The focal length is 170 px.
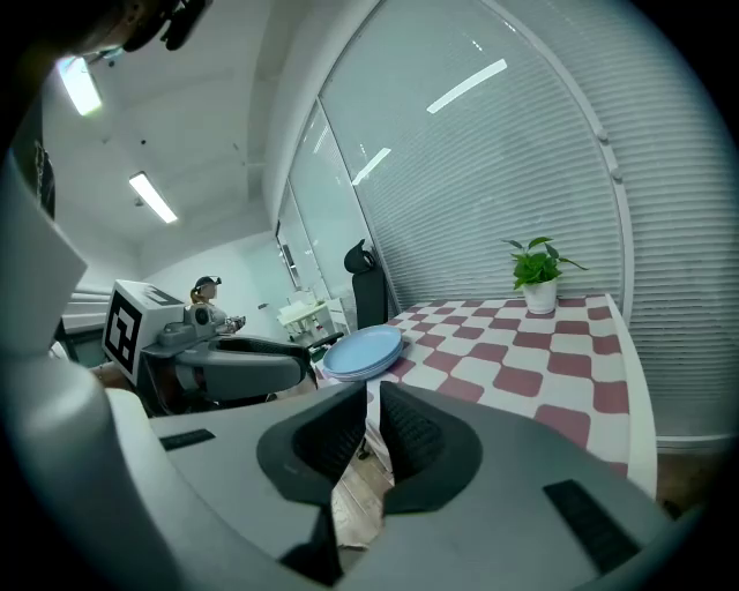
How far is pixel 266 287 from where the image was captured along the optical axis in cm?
338.1

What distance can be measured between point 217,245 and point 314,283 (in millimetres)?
2686

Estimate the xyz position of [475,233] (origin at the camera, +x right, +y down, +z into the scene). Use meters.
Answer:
(0.405, -0.239, 0.597)

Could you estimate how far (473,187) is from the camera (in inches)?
20.68

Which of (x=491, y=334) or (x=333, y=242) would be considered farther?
(x=333, y=242)

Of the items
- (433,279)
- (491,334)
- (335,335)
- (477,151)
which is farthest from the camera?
(335,335)

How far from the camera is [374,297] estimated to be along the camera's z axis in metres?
0.974

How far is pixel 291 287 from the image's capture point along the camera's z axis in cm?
364.7

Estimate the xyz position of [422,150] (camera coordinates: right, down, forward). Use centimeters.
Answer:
(21.8, -61.7, 60.2)

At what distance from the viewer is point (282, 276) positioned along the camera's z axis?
356.6cm

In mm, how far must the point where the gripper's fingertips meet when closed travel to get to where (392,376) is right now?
335

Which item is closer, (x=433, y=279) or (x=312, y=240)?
(x=433, y=279)

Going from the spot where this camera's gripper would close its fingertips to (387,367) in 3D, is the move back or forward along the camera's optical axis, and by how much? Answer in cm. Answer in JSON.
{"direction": "forward", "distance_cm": 32.3}

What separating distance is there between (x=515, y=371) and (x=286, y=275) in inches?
158.10

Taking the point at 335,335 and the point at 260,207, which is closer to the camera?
the point at 335,335

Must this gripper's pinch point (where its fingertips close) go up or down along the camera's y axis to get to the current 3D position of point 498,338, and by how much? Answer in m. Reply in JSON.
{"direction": "down", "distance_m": 0.056}

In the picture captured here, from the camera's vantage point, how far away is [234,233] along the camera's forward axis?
308.9 cm

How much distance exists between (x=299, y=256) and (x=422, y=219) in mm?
2162

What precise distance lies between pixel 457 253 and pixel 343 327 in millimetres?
1190

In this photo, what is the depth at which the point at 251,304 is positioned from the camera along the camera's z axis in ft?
10.500

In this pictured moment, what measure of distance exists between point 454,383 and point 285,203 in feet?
9.249

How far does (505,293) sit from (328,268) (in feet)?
5.153

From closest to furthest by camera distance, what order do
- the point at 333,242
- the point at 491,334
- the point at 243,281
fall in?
1. the point at 491,334
2. the point at 333,242
3. the point at 243,281

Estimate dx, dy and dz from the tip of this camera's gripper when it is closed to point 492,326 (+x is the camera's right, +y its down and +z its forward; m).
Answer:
(0.356, 0.036, 0.331)

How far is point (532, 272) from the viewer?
1.200 feet

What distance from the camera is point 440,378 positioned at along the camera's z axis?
1.106 feet

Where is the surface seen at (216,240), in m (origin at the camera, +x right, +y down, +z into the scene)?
(-3.273, -1.157, 2.891)
